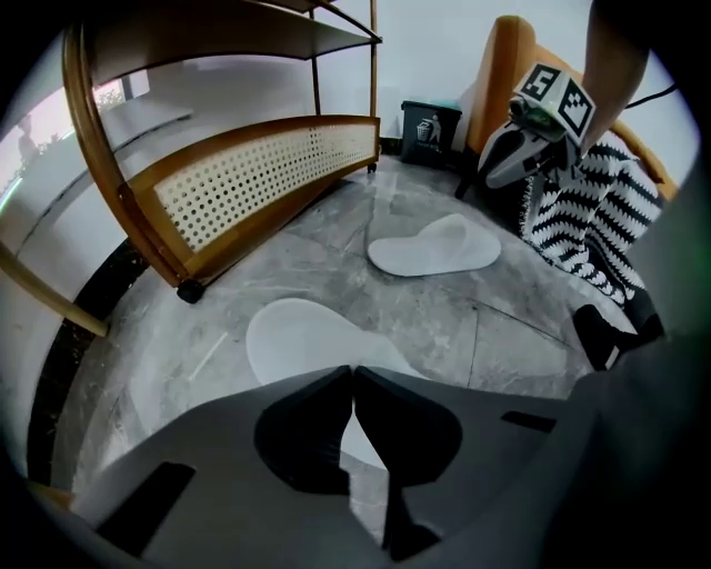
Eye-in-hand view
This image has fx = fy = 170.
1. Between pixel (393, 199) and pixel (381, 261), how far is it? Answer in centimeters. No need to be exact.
27
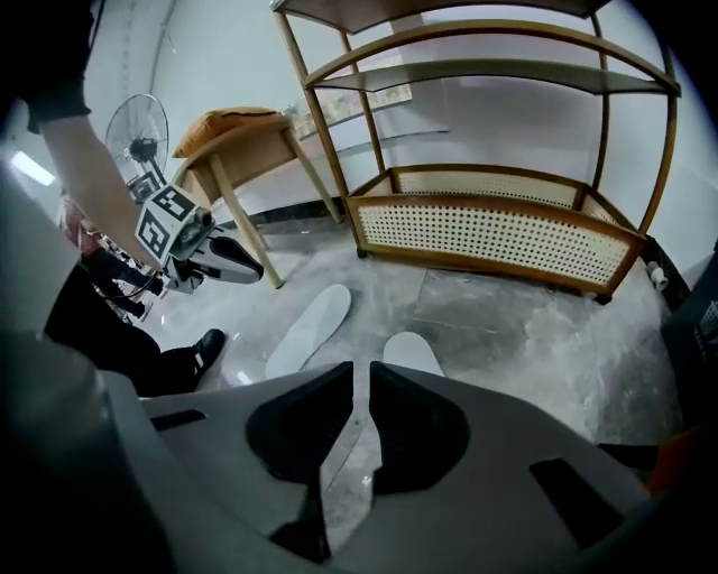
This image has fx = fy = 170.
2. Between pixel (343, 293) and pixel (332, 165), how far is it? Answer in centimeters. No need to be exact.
31
